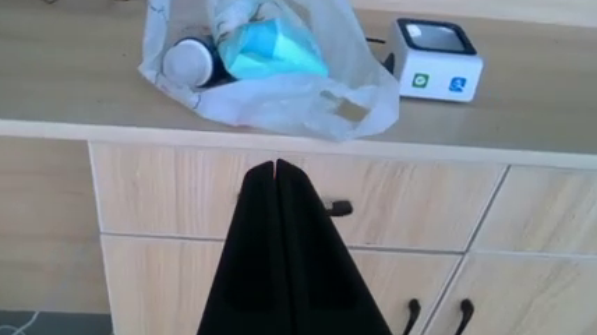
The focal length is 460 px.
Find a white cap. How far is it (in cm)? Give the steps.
Location: (189, 62)
Edges: (162, 63), (212, 63)
Apparent span = 212 - 162 = 50 px
Actual span: about 5.6 cm
Distance = focal length * actual span / apparent span = 460 * 5.6 / 50 = 51.5 cm
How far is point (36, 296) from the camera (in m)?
1.358
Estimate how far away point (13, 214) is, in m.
1.153
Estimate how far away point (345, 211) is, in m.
0.526
